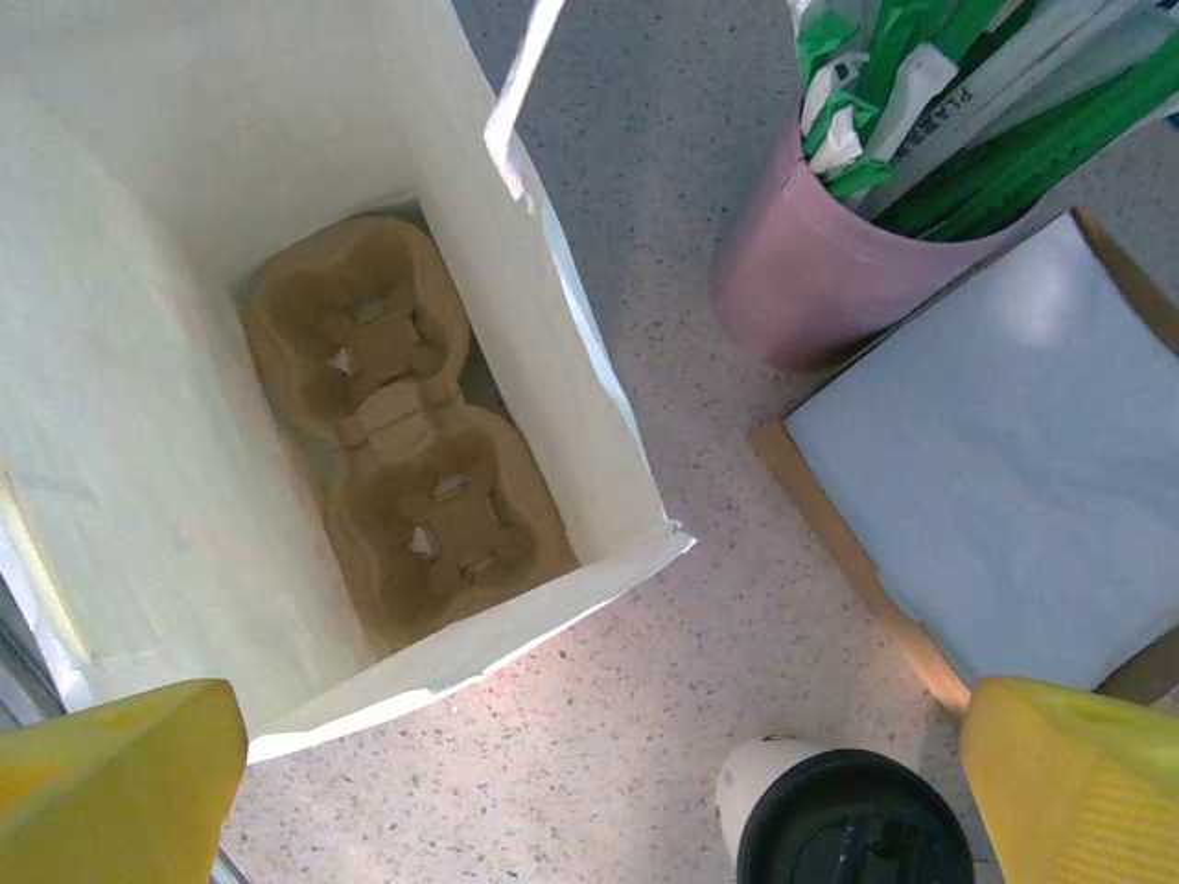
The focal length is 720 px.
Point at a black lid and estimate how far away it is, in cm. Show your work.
Position in the image: (850, 818)
Edge pixels: (750, 816), (955, 816)
Size in pixels = 955 - 750 = 205 px
Physical size ≈ 7.5 cm
Distance from the camera = focal length · physical size / size in pixels = 720 · 7.5 / 205 = 26.3 cm
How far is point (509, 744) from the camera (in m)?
0.37
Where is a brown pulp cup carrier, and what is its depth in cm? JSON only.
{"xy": [444, 523], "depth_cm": 38.4}
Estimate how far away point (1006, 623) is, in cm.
36.8
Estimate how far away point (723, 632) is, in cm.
39.0
